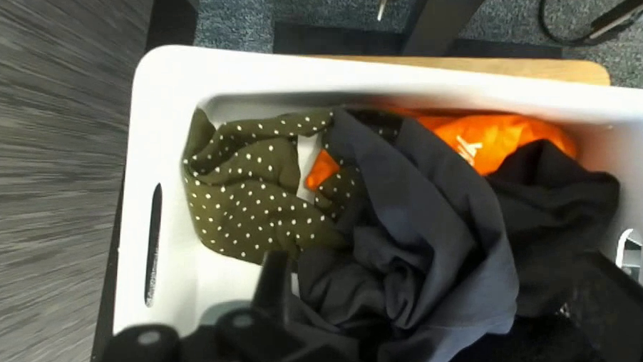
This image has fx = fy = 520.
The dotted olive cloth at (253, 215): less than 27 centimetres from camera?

no

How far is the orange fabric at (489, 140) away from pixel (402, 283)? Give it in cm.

~15.1 centimetres

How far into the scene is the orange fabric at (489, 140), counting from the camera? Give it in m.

~0.427 metres

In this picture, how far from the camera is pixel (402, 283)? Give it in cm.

~35.4 centimetres

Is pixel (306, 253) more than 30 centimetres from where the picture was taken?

yes

